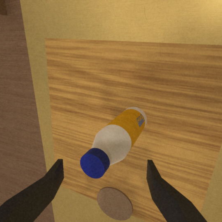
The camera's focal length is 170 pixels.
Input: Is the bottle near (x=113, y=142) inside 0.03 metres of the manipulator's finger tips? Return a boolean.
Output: false
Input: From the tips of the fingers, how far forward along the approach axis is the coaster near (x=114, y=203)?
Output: About 18.7 centimetres along the axis.
